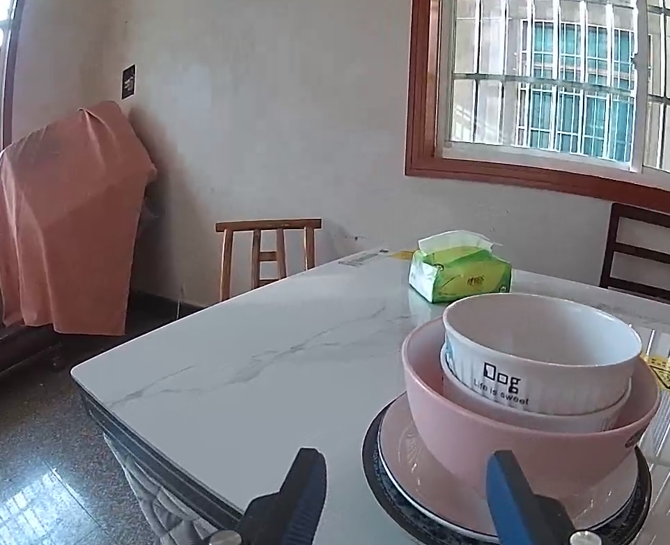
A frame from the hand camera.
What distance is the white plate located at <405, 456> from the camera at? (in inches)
The distance between the lens and the white plate located at <405, 456> is 9.3 inches.
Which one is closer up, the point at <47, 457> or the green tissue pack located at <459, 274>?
Of the green tissue pack located at <459, 274> and the point at <47, 457>, the one nearer the lens is the green tissue pack located at <459, 274>.
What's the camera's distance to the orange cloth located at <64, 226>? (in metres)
Along the camera's viewing axis, the orange cloth located at <64, 226> is 1.770 metres out.
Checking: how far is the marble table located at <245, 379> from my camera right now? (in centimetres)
The range from the camera to the marble table located at <245, 379> is 41.4 centimetres.
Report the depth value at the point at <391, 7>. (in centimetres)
The estimated depth of the point at <391, 7> from the camera is 136.3 centimetres.
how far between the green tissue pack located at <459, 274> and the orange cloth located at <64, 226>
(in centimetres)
distance from the green tissue pack located at <459, 274> to the orange cloth located at <64, 226> is roughly 192.0 centimetres
